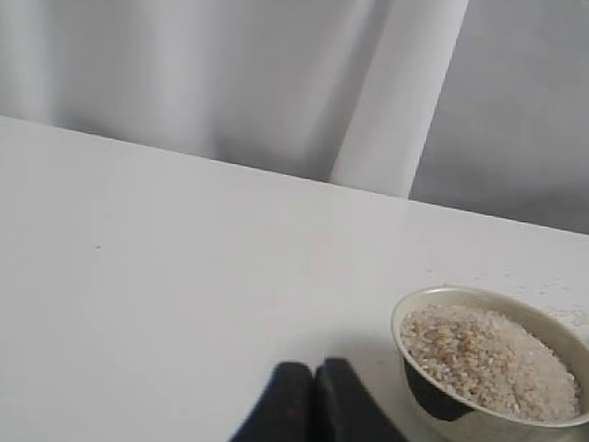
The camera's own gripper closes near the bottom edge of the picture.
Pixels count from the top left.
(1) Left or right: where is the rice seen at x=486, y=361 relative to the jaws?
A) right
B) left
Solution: A
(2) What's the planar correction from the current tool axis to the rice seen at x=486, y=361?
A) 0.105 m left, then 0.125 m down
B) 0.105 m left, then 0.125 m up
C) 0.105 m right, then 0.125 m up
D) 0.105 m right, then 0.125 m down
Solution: D
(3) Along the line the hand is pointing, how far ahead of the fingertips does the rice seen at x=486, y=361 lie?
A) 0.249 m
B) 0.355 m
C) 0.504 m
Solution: A
